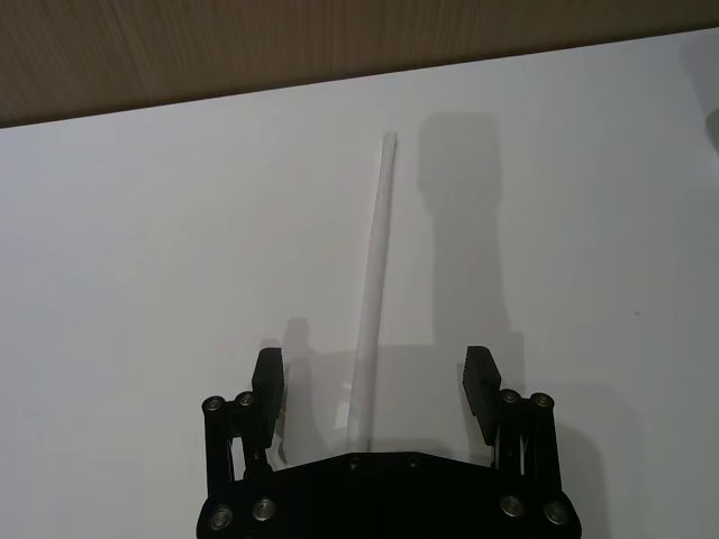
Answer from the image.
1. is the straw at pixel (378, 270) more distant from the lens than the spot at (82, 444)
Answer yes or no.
Yes.
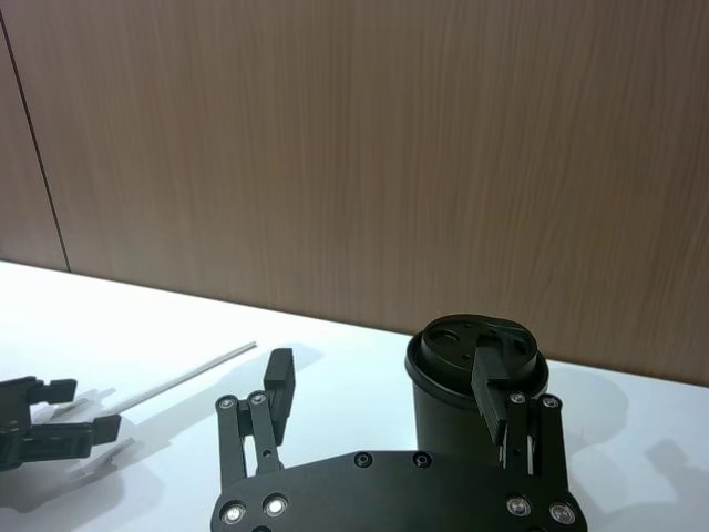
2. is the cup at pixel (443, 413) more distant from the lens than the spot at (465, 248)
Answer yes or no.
No.
